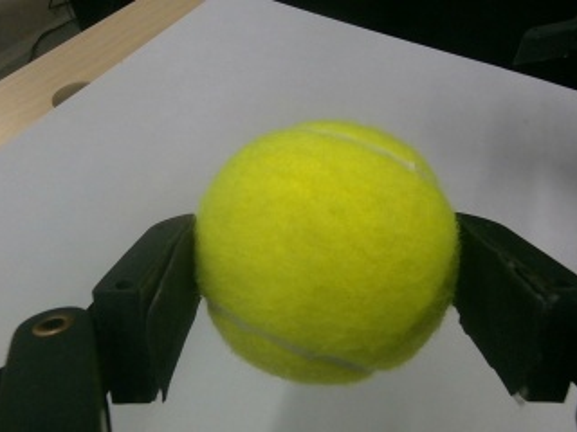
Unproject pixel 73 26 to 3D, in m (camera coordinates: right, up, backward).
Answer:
(-0.914, 0.806, -1.637)

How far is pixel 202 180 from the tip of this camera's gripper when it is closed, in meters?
0.210

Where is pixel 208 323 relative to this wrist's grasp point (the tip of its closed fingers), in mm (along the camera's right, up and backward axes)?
(-58, -58, -126)

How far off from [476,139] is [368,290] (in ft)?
1.137

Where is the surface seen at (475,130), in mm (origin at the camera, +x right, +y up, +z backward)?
(176, 81, -369)

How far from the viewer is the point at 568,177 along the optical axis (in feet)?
1.121

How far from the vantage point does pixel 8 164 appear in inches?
11.78

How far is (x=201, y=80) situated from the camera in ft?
1.251

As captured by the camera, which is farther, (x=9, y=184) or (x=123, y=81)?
(x=123, y=81)

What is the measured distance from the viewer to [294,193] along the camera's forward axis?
0.225 ft

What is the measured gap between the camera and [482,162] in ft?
1.131

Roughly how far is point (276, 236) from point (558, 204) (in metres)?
0.338

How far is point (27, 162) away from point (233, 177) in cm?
29.9

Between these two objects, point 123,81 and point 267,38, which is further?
point 267,38

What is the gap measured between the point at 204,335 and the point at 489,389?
6.78 inches

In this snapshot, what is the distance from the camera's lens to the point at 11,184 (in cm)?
28.8

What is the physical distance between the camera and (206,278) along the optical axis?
0.081m

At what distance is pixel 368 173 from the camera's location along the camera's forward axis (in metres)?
0.070

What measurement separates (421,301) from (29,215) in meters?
0.290

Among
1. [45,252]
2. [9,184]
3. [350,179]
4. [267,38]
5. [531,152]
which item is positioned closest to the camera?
[350,179]

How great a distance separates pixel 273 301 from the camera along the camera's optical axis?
6.9cm

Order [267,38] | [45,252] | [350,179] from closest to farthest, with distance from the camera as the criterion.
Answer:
[350,179], [45,252], [267,38]

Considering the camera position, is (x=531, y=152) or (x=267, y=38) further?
(x=267, y=38)

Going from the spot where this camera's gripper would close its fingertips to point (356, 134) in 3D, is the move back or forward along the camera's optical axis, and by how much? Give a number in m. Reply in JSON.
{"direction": "back", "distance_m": 0.036}

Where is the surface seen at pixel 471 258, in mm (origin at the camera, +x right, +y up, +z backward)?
(39, -9, -84)

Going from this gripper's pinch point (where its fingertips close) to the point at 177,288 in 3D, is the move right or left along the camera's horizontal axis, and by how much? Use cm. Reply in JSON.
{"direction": "left", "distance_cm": 3.1}

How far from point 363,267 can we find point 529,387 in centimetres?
3.7
